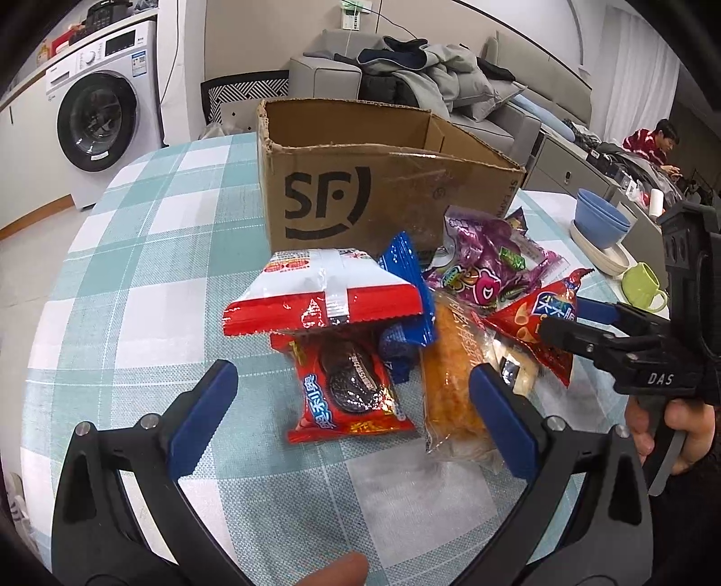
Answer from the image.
What distance separates pixel <301, 280> from the camera?
approximately 4.9 in
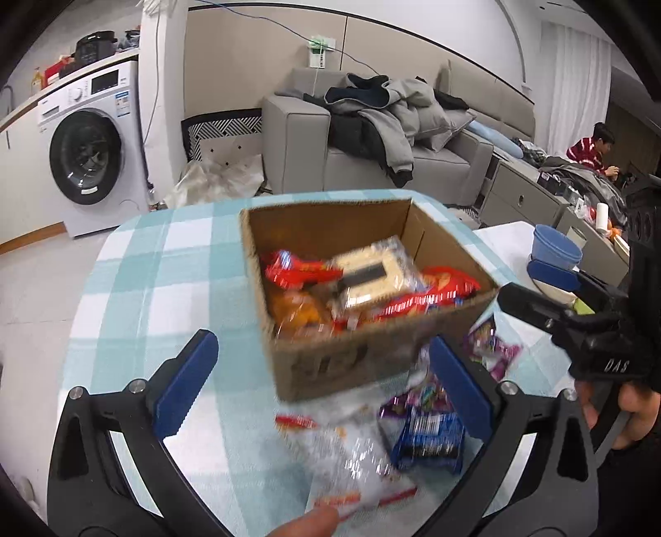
What distance separates pixel <417, 331> from the camera?
approximately 6.8 in
